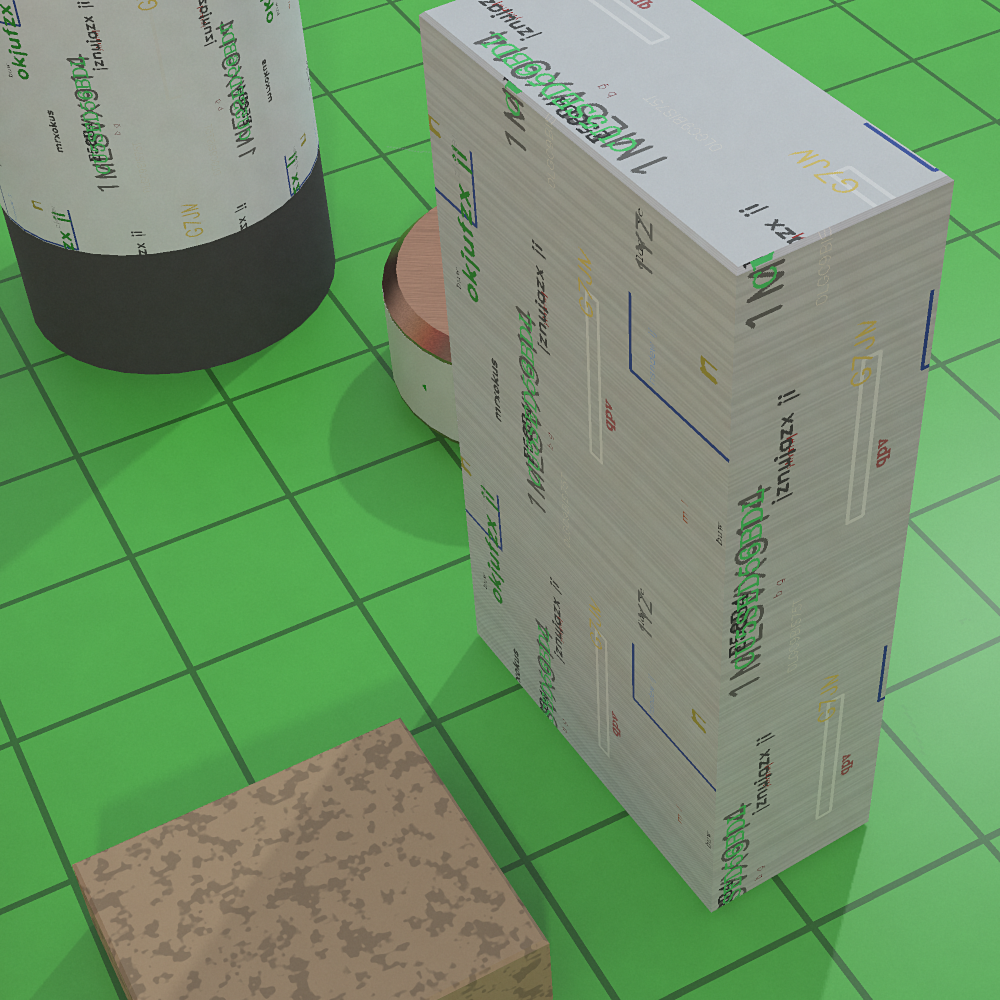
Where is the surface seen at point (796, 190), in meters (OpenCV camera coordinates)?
(0.044, -0.046, 0.278)

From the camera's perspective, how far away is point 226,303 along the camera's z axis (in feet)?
1.632

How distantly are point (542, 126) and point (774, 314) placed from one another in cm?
5.3

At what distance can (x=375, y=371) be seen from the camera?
50.4cm

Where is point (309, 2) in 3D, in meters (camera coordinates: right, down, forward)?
(-0.066, -0.173, 0.650)

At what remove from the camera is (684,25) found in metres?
0.314

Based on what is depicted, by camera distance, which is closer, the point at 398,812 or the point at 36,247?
the point at 398,812

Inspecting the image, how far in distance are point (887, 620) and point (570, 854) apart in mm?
88

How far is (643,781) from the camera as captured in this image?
378 mm

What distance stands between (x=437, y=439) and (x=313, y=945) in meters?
0.166

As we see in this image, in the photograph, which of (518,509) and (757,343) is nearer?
(757,343)

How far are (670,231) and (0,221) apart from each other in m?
0.341

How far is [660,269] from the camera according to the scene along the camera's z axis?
0.284m

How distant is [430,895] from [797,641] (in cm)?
8.7

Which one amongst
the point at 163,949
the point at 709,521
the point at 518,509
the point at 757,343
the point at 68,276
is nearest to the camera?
the point at 757,343

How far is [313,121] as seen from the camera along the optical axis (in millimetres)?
503

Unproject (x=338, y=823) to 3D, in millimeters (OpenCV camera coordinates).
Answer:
(-32, 64, 371)

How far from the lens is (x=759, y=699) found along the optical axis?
0.337m

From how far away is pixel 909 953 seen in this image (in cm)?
36.7

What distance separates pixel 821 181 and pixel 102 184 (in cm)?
23.9

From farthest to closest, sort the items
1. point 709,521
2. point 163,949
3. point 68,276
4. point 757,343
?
1. point 68,276
2. point 163,949
3. point 709,521
4. point 757,343

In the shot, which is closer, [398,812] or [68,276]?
[398,812]

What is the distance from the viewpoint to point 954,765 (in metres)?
0.399
